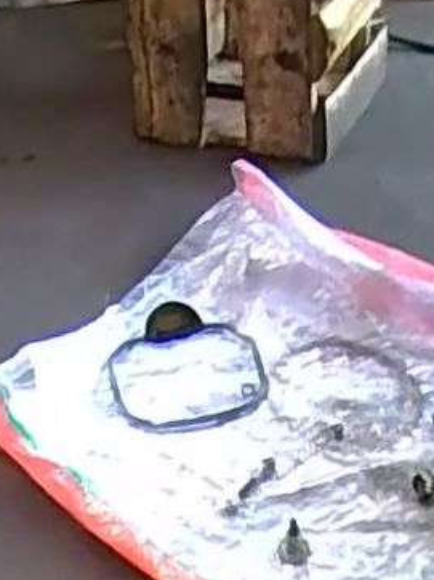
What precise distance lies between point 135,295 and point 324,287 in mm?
170

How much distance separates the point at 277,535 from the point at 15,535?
0.191m

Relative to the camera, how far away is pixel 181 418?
0.804 meters

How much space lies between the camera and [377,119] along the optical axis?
114.5 cm

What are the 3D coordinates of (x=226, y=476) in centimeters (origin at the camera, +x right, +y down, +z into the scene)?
(0.7, 14.0, 75.2)

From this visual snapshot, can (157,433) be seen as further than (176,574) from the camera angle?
Yes

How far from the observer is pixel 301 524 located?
2.318ft

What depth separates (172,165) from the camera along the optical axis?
45.33 inches

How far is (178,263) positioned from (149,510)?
0.280 meters

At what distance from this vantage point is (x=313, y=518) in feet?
2.334

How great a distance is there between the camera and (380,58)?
3.916 ft

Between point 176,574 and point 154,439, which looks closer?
point 176,574

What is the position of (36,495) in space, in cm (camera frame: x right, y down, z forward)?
(-13.6, 15.4, 74.6)

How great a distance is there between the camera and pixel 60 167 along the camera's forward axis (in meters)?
1.251

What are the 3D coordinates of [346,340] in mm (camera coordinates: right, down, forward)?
(110, 43, 859)

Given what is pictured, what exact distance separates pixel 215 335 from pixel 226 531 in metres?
0.211

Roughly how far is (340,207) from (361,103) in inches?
6.60

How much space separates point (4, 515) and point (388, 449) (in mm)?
294

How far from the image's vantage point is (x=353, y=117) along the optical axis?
1145 millimetres

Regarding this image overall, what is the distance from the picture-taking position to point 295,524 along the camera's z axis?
703 mm
